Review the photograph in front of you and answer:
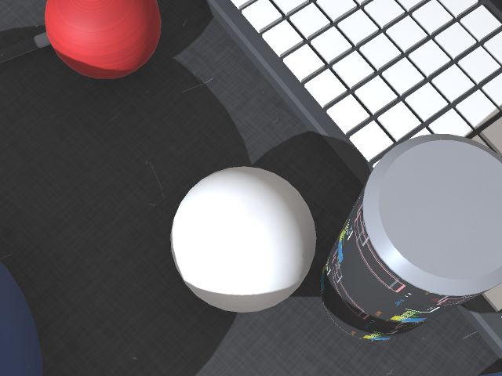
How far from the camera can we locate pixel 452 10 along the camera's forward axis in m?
0.360

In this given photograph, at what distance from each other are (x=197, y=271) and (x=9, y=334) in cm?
8.3

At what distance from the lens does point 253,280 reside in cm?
26.8

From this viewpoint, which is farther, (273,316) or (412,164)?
(273,316)

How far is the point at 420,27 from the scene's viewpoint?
35.9cm

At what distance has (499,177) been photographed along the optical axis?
20.1cm

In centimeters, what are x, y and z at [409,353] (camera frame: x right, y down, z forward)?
(7.7, 8.1, 31.3)

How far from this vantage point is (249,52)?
1.176 ft

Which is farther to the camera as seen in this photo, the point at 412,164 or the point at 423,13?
the point at 423,13

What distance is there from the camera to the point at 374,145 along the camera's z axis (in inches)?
13.05

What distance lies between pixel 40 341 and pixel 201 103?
0.150 meters

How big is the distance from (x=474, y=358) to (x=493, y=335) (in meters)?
0.017

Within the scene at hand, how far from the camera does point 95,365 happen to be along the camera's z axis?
0.310 meters

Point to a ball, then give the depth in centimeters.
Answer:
(243, 239), 26.4 centimeters

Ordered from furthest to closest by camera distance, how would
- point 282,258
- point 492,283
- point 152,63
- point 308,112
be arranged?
point 152,63
point 308,112
point 282,258
point 492,283

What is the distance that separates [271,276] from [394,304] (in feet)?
0.203

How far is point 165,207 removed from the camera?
0.337 m

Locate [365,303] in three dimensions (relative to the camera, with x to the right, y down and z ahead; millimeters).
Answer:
(44, 44, 246)
